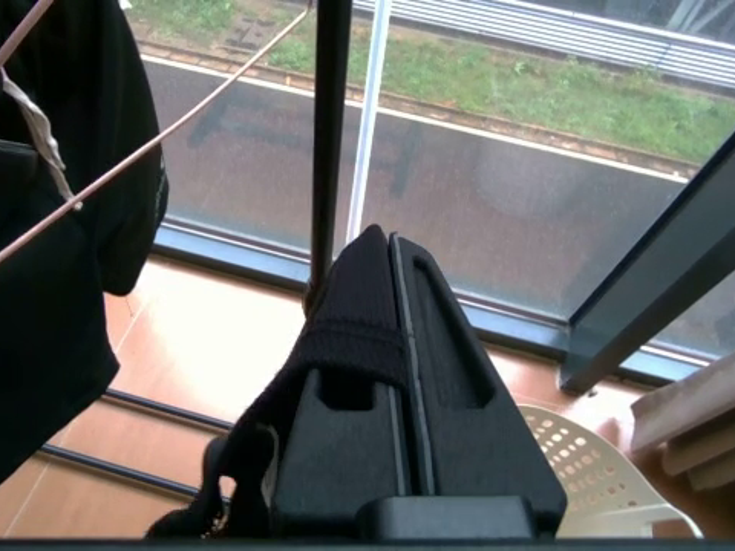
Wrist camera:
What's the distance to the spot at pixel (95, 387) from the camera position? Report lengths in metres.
0.613 m.
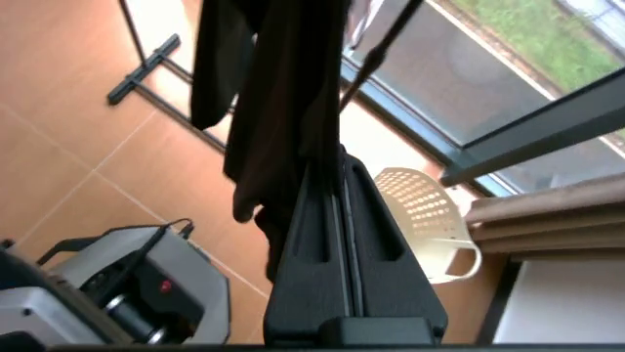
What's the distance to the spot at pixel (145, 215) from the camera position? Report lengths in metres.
1.162 m.
